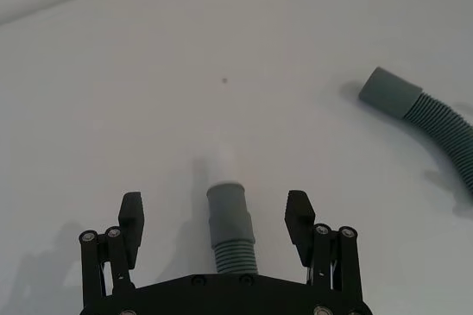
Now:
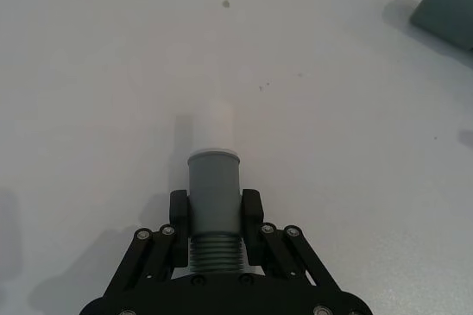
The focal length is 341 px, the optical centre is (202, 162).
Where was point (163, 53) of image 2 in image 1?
[178, 116]
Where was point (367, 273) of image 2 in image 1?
hidden
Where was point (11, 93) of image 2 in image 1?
[68, 141]
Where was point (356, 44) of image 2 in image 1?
[319, 112]
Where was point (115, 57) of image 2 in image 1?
[143, 117]
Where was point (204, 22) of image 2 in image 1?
[208, 95]
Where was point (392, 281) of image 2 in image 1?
hidden
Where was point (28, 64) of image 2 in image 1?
[80, 121]
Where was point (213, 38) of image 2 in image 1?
[214, 106]
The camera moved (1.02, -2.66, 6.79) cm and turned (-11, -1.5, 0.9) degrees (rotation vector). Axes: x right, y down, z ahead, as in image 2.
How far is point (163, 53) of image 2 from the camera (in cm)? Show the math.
Same point in image 1: (178, 116)
Lens distortion: small
Corrected for the turn = (178, 116) rotated by (11, 1.5, -0.9) degrees = (185, 47)
Shift in x = 185 - 163 = 22 px
Pixels from centre = 185 - 202 = -17 px
Depth = (focal length · move right - pixels from centre · move ahead) / shift = (341 · 1.02 - (-17) · 6.79) / 22 = (347.82 - (-115.43)) / 22 = 463.25 / 22 = 21.1 cm
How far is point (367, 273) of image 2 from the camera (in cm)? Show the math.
Same point in image 1: hidden, so can't triangulate
Estimated depth ≈ 18.7 cm
